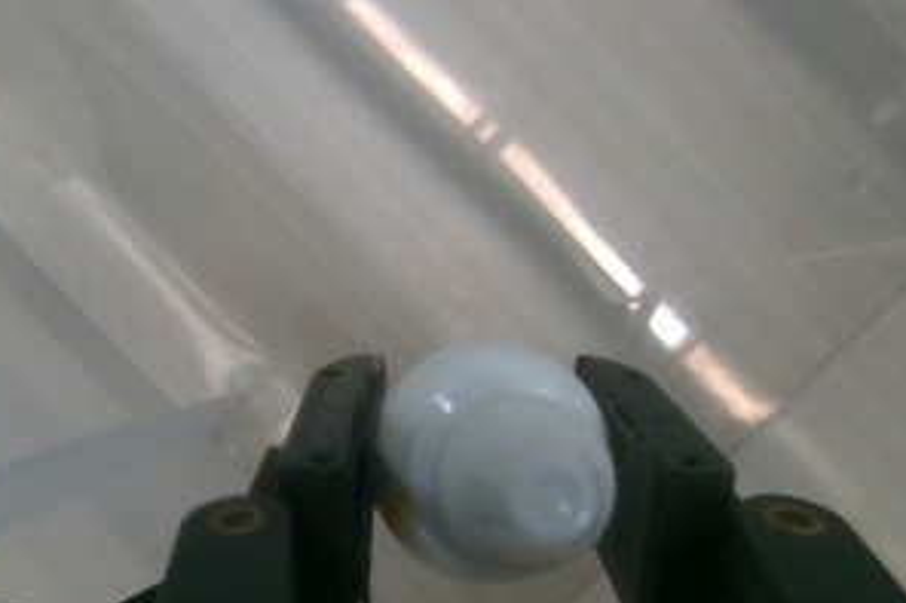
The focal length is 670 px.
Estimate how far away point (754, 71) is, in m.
0.15
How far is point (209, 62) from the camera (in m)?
0.16
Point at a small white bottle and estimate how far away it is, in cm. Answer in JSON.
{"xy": [494, 472], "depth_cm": 7.1}
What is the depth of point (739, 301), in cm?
15.6
